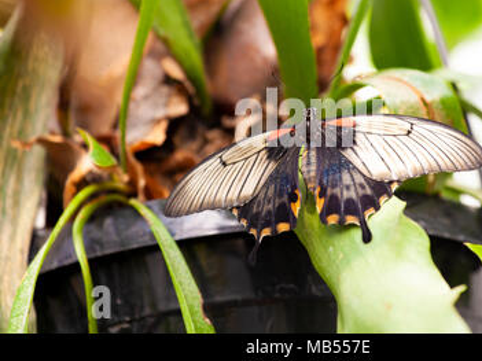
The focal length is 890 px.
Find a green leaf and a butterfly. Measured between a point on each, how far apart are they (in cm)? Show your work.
Green leaf: at (138, 54), depth ≈ 37.8 cm
Butterfly: at (323, 166), depth ≈ 33.2 cm
Difference across the image ≈ 9.1 cm
Depth difference = 37.8 - 33.2 = 4.6 cm
Total distance = sqrt(difference across the image^2 + depth difference^2) = sqrt(9.1^2 + 4.6^2) = 10.2 cm
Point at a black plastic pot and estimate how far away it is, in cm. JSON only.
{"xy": [235, 277], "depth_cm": 36.1}
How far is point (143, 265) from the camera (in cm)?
36.5
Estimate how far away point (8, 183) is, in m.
0.388
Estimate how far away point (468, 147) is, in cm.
32.1
